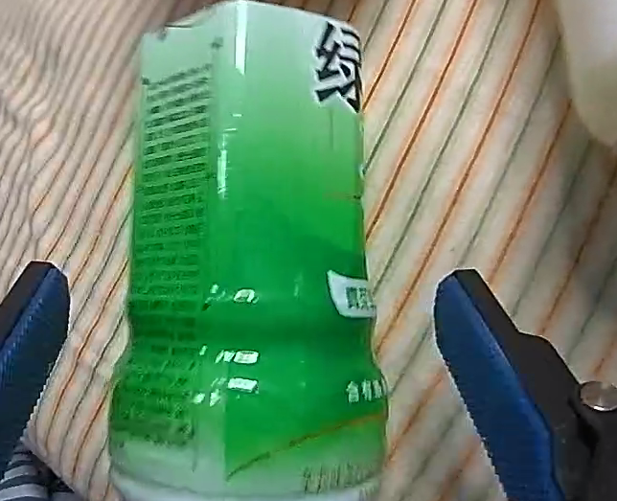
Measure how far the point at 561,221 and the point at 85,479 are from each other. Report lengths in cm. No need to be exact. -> 17 centimetres
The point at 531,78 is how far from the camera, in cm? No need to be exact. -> 14 centimetres
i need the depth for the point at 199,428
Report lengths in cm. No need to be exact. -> 11 centimetres
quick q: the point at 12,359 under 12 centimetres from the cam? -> Yes
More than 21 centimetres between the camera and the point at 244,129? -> No
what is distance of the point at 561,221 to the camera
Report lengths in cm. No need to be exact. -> 13 centimetres
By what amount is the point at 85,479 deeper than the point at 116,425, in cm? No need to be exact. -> 6 centimetres
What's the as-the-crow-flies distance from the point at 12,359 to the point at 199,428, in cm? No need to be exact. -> 4 centimetres
